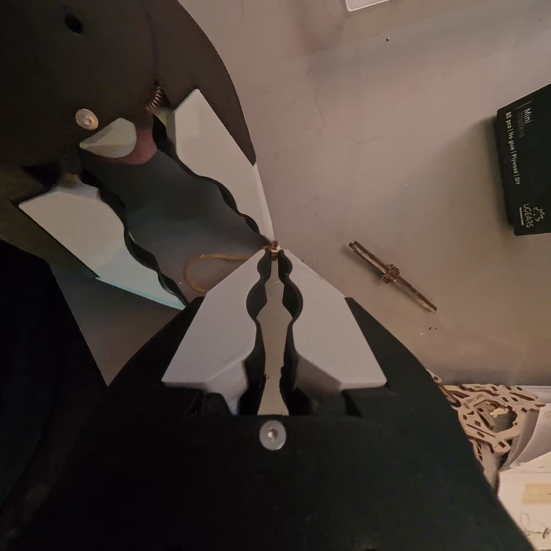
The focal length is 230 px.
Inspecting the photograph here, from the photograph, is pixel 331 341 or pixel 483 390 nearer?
pixel 331 341

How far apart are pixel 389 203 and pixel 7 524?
0.380 meters

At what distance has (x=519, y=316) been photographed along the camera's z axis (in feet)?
0.651

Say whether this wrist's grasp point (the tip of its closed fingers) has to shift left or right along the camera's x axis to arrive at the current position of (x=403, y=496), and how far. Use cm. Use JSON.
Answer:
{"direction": "right", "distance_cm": 2.3}

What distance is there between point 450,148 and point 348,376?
7.97 inches

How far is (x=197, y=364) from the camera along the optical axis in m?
0.068

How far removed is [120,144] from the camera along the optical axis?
11.1 cm

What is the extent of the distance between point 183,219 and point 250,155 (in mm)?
83

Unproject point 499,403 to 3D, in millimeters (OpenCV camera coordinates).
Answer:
(175, 100, 181)

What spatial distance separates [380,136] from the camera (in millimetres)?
173

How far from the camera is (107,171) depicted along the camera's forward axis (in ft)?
0.546

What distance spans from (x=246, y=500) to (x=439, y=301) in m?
0.209

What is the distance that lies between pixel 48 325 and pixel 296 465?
8.80 inches

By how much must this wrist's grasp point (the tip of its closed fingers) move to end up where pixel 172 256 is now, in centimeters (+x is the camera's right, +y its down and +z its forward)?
(-8.0, 0.0, 2.5)

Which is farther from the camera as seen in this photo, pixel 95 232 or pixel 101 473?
pixel 95 232

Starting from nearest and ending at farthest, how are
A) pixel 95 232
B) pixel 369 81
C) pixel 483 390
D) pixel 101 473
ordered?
pixel 101 473 < pixel 95 232 < pixel 369 81 < pixel 483 390

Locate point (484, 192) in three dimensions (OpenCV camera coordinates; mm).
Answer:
(166, -65, 183)

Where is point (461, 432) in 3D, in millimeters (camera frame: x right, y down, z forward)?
(43, 37, 54)

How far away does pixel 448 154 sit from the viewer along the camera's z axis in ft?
0.583

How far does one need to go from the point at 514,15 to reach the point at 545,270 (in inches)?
7.60

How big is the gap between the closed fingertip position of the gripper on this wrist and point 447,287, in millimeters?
150

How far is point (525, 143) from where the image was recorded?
158mm

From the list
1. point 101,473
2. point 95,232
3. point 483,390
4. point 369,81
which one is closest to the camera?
point 101,473

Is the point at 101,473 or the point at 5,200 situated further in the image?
the point at 5,200

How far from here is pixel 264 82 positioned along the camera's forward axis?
0.164 meters

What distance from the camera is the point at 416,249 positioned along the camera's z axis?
0.611ft

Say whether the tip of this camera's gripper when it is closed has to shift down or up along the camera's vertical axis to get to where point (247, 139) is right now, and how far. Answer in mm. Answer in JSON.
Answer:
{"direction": "up", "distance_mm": 50}
